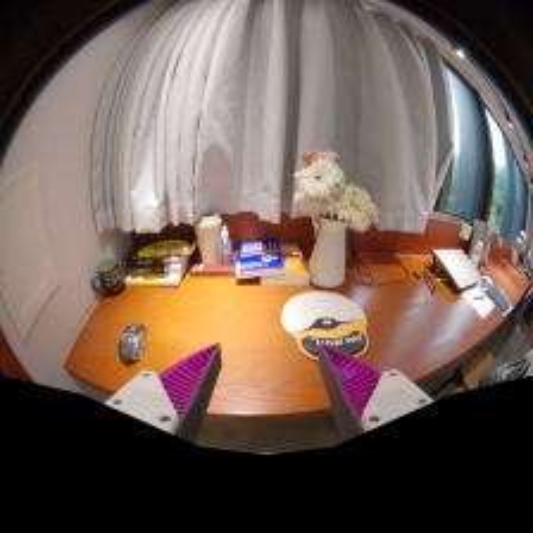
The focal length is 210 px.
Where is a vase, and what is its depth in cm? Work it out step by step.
Pixel: (329, 248)
Edges: (312, 253), (346, 253)
Apparent span = 346 - 312 = 34 px
True span: about 10.2 cm
Depth = focal length * true span / apparent span = 210 * 10.2 / 34 = 63.0 cm
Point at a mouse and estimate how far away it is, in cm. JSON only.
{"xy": [132, 343], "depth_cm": 37.8}
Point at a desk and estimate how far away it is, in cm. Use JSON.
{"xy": [239, 334], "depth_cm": 47.2}
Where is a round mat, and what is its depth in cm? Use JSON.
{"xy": [324, 317], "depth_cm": 51.5}
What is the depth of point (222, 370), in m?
0.384
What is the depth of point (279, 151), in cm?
49.2
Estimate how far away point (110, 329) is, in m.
0.436
